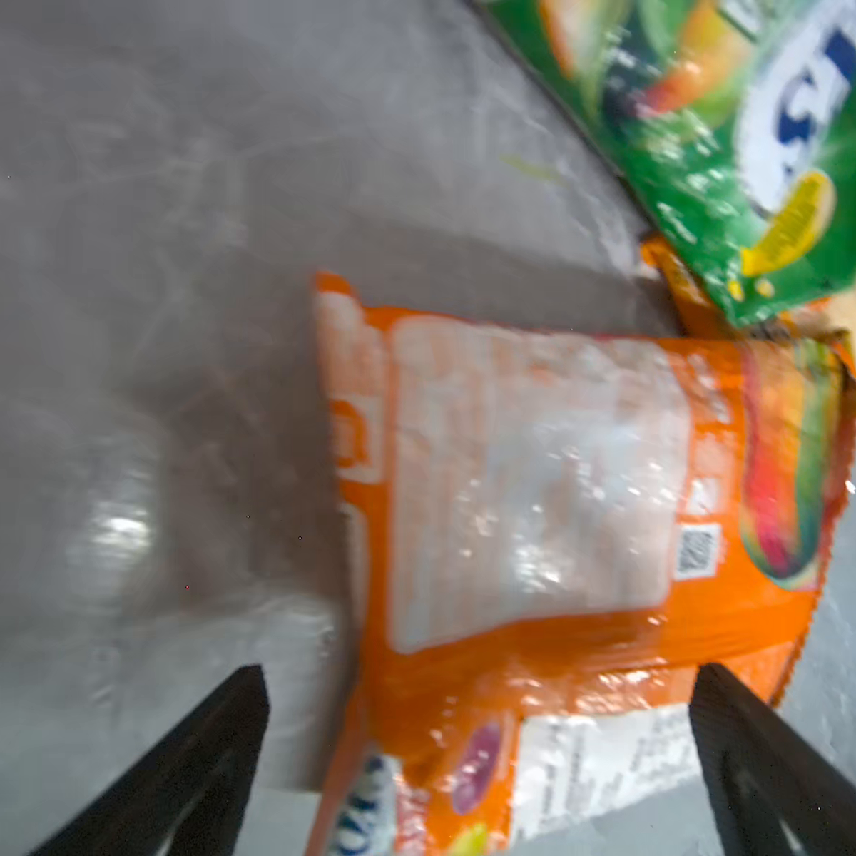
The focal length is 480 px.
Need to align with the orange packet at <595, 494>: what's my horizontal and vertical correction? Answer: Right 2.4 cm, then up 3.2 cm
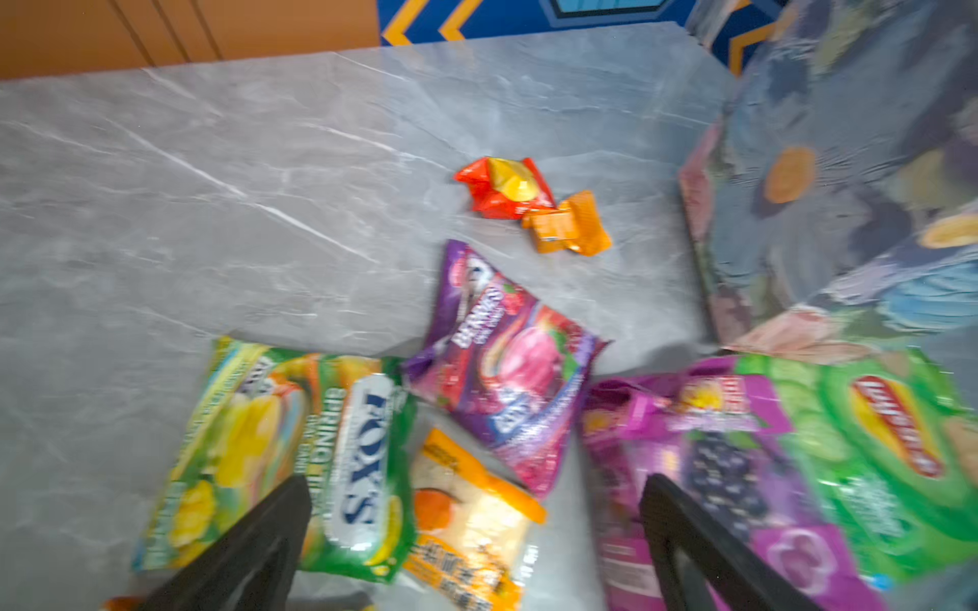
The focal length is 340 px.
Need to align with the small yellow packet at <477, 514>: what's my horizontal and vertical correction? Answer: Right 0.2 cm, then down 13.0 cm
